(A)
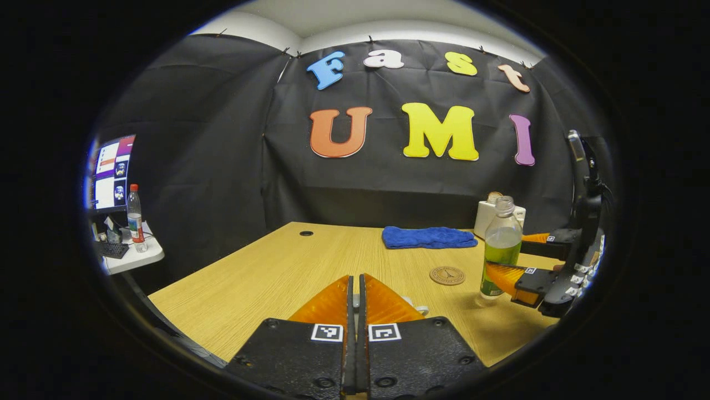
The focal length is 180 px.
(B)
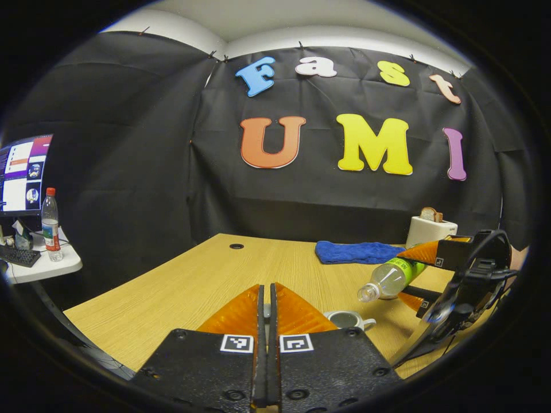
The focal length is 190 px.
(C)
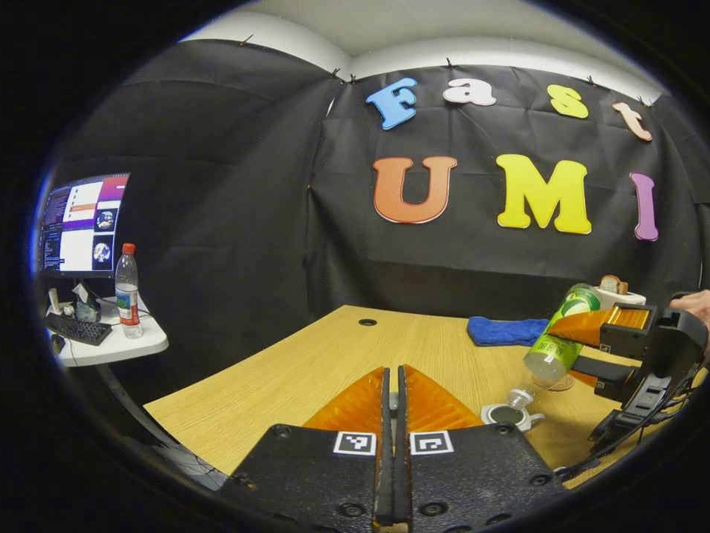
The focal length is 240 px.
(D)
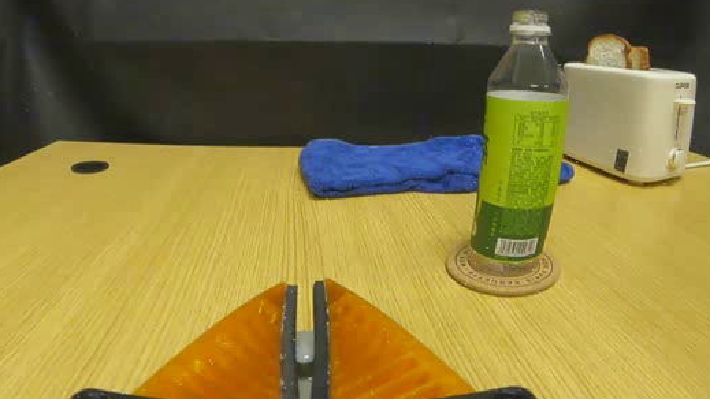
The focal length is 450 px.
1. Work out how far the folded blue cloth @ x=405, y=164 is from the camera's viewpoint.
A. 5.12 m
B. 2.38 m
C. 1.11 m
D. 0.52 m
D.
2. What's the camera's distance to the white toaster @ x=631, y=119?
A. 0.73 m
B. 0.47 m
B.
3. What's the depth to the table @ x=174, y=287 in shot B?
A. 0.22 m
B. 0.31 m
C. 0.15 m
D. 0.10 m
B.
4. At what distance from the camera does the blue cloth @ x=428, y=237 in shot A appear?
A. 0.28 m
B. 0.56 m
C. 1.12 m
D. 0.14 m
B.
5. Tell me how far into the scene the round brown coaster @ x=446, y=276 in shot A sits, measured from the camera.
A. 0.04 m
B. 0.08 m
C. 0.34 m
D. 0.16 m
C.
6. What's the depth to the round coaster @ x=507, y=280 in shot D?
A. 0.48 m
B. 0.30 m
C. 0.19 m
B.
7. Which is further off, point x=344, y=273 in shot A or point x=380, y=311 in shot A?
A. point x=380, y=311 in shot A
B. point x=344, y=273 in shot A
B.
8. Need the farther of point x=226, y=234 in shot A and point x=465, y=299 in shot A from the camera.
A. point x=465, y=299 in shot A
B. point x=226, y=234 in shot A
B.
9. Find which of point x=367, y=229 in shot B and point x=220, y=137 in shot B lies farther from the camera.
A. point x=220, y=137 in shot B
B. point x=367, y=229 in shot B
A.
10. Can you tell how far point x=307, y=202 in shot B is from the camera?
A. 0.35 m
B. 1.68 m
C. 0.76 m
C.
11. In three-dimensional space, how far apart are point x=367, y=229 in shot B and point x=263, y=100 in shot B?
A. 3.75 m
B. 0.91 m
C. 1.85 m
B.
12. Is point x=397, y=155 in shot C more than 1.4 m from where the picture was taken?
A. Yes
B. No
B.
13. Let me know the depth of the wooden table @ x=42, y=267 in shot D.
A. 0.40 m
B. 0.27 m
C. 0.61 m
B.
